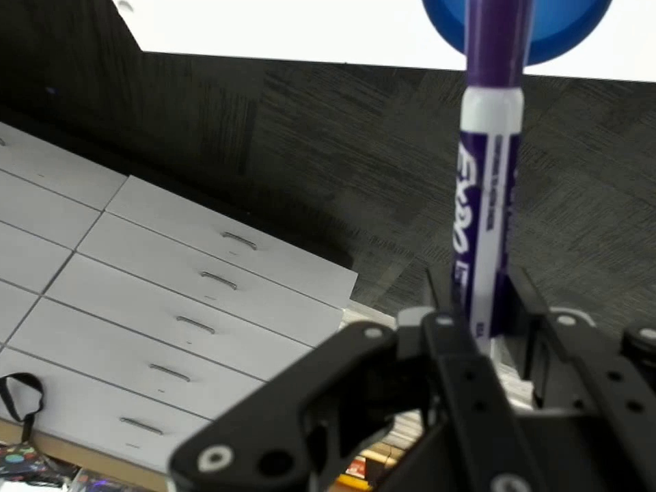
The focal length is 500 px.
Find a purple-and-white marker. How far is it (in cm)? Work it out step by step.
Position in the image: (482, 258)
Opposite edges: (458, 172), (515, 177)
Apparent size = sqrt((515 - 458)^2 + (177 - 172)^2) = 57 px
Actual size ≈ 1.6 cm
Distance from the camera = focal length * actual size / apparent size = 500 * 1.6 / 57 = 14.0 cm
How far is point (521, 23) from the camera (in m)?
0.121
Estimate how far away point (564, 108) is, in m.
1.024
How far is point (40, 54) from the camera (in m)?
1.353
